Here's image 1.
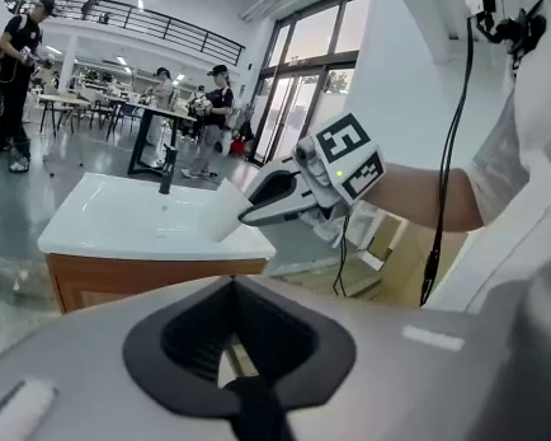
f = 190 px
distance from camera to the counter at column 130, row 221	0.42 meters
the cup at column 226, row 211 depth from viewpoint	0.26 meters
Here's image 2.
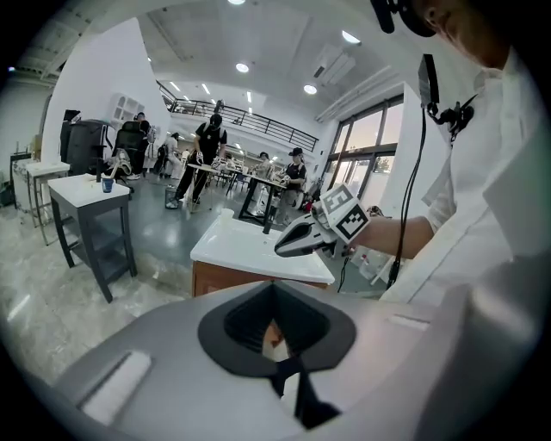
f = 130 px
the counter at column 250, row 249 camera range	0.56 meters
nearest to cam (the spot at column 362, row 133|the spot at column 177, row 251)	the spot at column 177, row 251
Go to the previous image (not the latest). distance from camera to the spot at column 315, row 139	0.23 meters
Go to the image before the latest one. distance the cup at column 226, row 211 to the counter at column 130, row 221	0.35 meters
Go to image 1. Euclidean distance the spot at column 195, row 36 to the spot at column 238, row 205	5.93 meters
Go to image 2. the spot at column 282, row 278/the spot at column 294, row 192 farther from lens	the spot at column 294, row 192
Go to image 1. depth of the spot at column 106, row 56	2.46 meters
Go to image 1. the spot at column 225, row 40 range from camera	3.74 meters
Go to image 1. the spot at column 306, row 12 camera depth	2.93 meters
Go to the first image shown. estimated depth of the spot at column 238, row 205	0.26 meters
